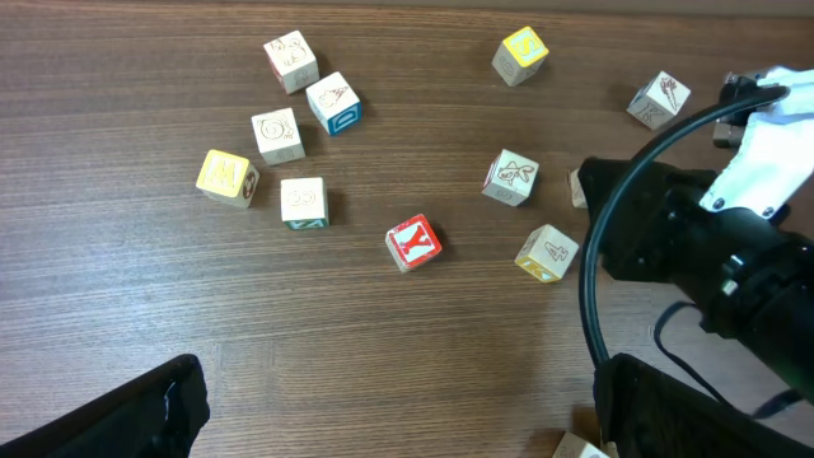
How much more forward travel do the fingers need to be level with the pale wooden cube near (227, 177)?
0.205 metres

Tell me which way, left or right, the TCP should go for the plain cube near (335, 102).
left

If we only count the gripper's forward direction, how far is the plain cube near (335, 102) from the fingertips?
0.249 metres

Estimate the left/right move needed to align the gripper with the pale wooden cube near (227, 177).
0.127 metres left

How much further along its pointing direction must the tool tip go to reach the level of the red-marked cube near (411, 239)?
0.188 metres

What is the up/down distance the TCP must travel in the tool frame to align with the plain cube near (335, 102)?
0.022 metres up

How much do the fingers need to go left or right to get in line with the red-marked cube near (411, 239)?
0.003 metres right

